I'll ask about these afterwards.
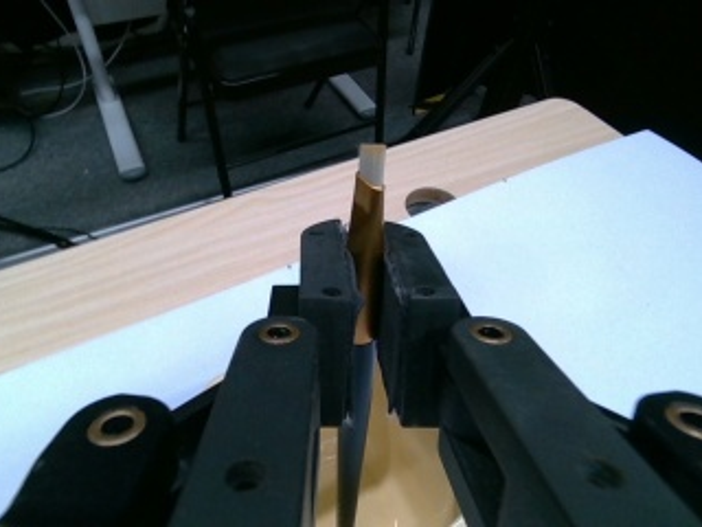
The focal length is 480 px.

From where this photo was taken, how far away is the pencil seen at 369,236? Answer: Roughly 10.1 centimetres.
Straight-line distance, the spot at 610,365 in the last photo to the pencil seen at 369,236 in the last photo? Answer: Roughly 27.6 centimetres.
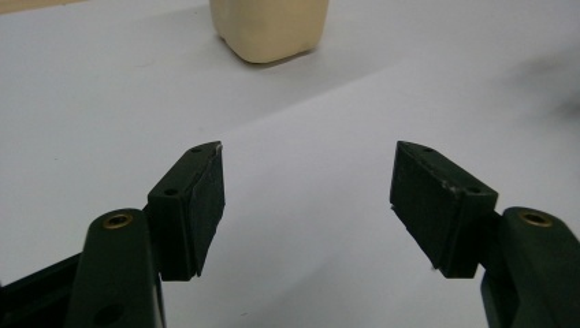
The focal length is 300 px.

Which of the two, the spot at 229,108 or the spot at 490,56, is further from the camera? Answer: The spot at 490,56.
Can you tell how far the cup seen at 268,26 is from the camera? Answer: Roughly 22.1 centimetres.
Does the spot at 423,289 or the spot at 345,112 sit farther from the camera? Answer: The spot at 345,112.
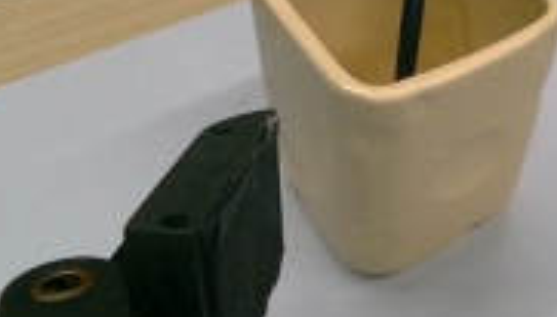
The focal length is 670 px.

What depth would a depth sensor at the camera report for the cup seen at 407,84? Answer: Roughly 18.1 centimetres.
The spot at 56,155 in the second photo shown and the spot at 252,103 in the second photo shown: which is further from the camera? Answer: The spot at 252,103 in the second photo shown.
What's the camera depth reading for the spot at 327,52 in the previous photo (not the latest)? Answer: Roughly 27.8 centimetres.
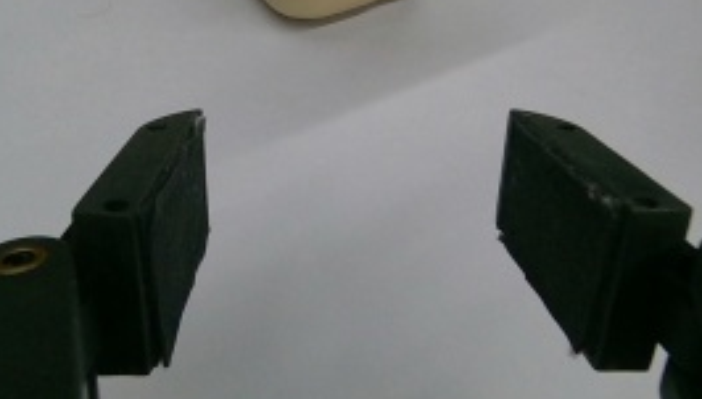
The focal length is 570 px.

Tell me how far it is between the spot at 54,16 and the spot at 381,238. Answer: Roughly 17.4 centimetres.
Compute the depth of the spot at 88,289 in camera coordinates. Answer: Roughly 7.5 centimetres.
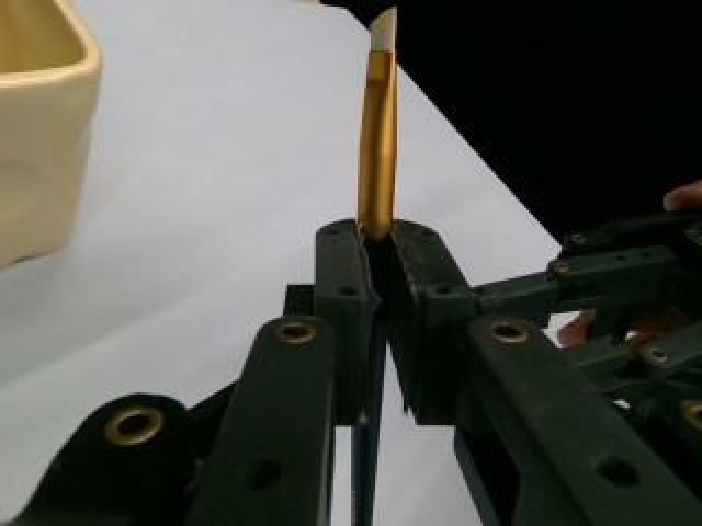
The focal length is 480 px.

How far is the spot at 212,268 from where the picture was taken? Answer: Roughly 26.8 centimetres.
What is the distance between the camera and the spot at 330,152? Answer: Roughly 38.5 centimetres.
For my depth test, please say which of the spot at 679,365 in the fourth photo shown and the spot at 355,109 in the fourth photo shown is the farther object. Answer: The spot at 355,109 in the fourth photo shown.
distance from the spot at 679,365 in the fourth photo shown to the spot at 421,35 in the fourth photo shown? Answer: Roughly 20.9 centimetres.
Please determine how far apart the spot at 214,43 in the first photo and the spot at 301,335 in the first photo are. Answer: Roughly 102.4 centimetres.
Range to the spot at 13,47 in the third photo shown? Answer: Roughly 40.9 centimetres.
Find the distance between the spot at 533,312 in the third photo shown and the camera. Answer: Roughly 24.8 centimetres.
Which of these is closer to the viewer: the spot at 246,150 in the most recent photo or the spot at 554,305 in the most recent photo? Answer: The spot at 554,305 in the most recent photo.
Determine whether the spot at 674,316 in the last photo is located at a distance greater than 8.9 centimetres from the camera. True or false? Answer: True.
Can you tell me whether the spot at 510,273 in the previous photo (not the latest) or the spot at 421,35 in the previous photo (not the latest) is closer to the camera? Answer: The spot at 510,273 in the previous photo (not the latest).
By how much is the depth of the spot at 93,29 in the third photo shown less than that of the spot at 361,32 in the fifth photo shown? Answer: 12.0 centimetres.
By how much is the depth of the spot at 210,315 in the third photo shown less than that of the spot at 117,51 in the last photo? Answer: 23.9 centimetres.
